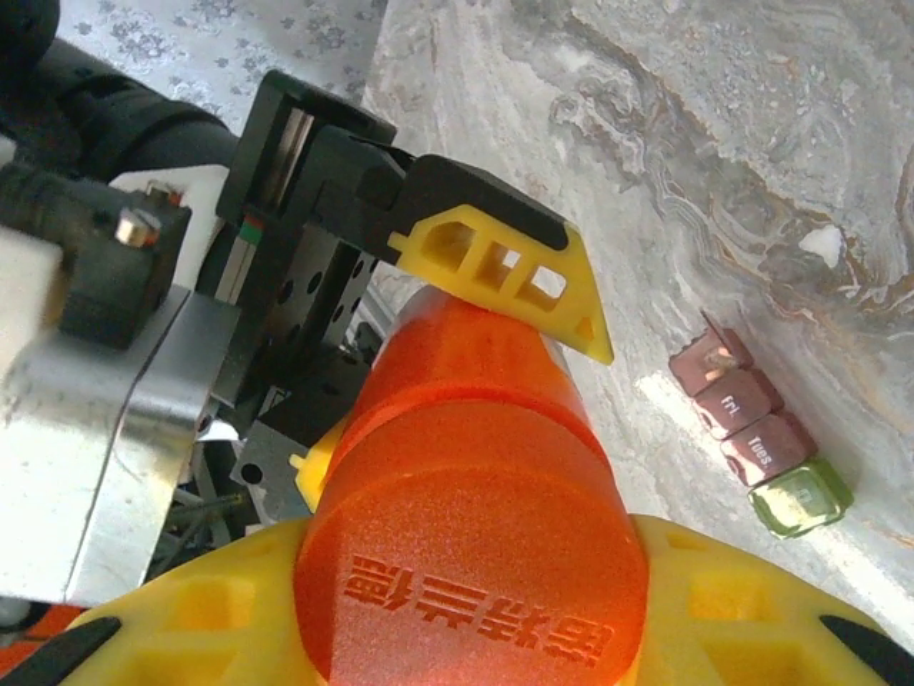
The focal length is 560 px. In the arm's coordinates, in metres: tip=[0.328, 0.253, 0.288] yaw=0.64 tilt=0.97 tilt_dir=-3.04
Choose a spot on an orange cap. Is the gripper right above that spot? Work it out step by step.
Orange cap: at (471, 556)
Going straight down, the gripper lands at: (912, 406)
Gap right in the image: about 0.017 m (as if seen from straight overhead; perspective puts the point's pixel left of the landing spot)
Gap up in the image: about 0.008 m (as if seen from straight overhead; perspective puts the point's pixel below the landing spot)
Image right, in the arm's axes = (cos(yaw), sin(yaw)) = (cos(0.64), sin(0.64)) = (0.802, 0.597)
Image up, in the arm's axes = (-sin(yaw), cos(yaw)) = (-0.597, 0.802)
Move = gap right * image right + gap up * image up = 0.017 * (0.802, 0.597) + 0.008 * (-0.597, 0.802) = (0.009, 0.017) m
New position = tip + move = (0.328, 0.253) + (0.009, 0.017) = (0.337, 0.270) m
Length of the move = sqrt(0.009^2 + 0.017^2) = 0.019 m
Lined up (within 0.02 m)? 0.019 < 0.02, so yes
